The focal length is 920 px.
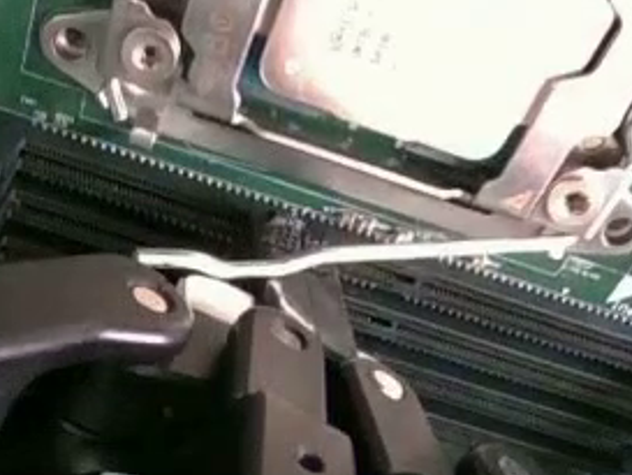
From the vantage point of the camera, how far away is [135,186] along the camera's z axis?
0.152 meters

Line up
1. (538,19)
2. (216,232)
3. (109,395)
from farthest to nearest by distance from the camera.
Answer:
(216,232) → (538,19) → (109,395)

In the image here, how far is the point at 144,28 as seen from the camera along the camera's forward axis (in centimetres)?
13.5

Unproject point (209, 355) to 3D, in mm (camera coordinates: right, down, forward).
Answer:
(-14, 15, 119)

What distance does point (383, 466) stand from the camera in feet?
0.359

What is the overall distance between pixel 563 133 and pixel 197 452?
0.074 m

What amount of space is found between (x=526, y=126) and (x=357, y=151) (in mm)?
26

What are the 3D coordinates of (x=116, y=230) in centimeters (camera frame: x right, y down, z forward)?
(-3.4, -0.1, 15.6)

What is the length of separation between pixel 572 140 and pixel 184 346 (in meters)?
0.067

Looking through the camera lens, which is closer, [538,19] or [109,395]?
[109,395]

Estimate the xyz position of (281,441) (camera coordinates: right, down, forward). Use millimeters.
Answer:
(-4, 21, 94)

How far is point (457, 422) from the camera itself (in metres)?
0.182

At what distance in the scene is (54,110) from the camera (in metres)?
0.149

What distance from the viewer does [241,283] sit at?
145mm

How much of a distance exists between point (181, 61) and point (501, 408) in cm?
9.1

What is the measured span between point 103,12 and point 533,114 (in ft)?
0.215

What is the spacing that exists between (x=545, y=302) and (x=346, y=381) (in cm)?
5.4

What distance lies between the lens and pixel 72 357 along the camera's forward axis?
0.100 m

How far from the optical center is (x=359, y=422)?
119 millimetres

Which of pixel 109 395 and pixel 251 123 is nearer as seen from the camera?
pixel 109 395

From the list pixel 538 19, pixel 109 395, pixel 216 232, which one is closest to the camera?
pixel 109 395

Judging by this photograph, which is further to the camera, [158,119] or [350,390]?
[158,119]

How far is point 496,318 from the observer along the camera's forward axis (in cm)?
16.8
